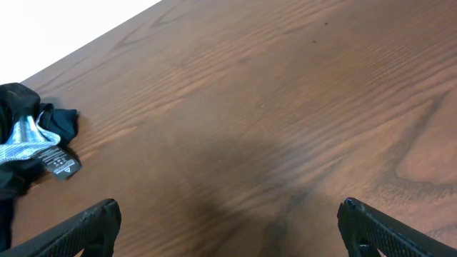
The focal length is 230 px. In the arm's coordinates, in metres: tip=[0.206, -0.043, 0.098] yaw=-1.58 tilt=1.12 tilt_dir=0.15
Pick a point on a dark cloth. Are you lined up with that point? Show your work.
Dark cloth: pixel (19, 99)
Spot straight below the gripper: (271, 252)
Gap right in the picture ≈ -0.323 m
Gap up in the picture ≈ 0.192 m
Picture right, in the arm's axes = (cos(yaw), sin(yaw)) = (cos(-1.58), sin(-1.58)) = (-0.009, -1.000)
Picture up, in the arm's axes = (-sin(yaw), cos(yaw)) = (1.000, -0.009)
Move = gap right × picture right + gap up × picture up = -0.323 × (-0.009, -1.000) + 0.192 × (1.000, -0.009) = (0.195, 0.321) m
Goal = tip + move = (0.206, -0.043) + (0.195, 0.321) = (0.401, 0.278) m
Distance to move = √(0.195² + 0.321²) = 0.376 m
Lined up (within 0.02 m)? 0.376 ≥ 0.02, so no
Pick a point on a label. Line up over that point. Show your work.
Label: pixel (61, 164)
Spot straight below the gripper: (271, 252)
Gap right in the picture ≈ -0.249 m
Gap up in the picture ≈ 0.103 m
Picture right, in the arm's axes = (cos(yaw), sin(yaw)) = (cos(-1.58), sin(-1.58)) = (-0.009, -1.000)
Picture up, in the arm's axes = (-sin(yaw), cos(yaw)) = (1.000, -0.009)
Move = gap right × picture right + gap up × picture up = -0.249 × (-0.009, -1.000) + 0.103 × (1.000, -0.009) = (0.105, 0.248) m
Goal = tip + move = (0.206, -0.043) + (0.105, 0.248) = (0.311, 0.205) m
Distance to move = √(0.105² + 0.248²) = 0.269 m
Lined up before the move (within 0.02 m)? 0.269 ≥ 0.02, so no
